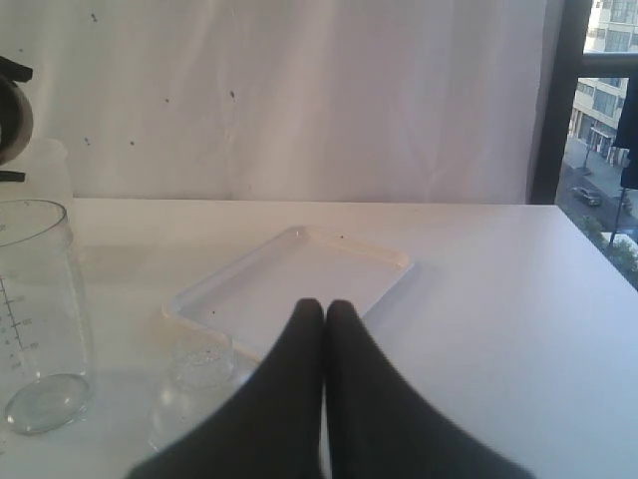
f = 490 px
farther from viewpoint the surface at 507,311 vs the surface at 459,98 ... the surface at 459,98
lens-to-surface at 122,203 distance ... 780mm
estimated depth of the surface at 184,228 ... 685mm
greater camera distance (the surface at 335,367, the surface at 540,459) ... the surface at 540,459
point-to-point distance the surface at 565,433–the surface at 122,203 ... 671mm
estimated depth of the surface at 565,433 ... 345mm
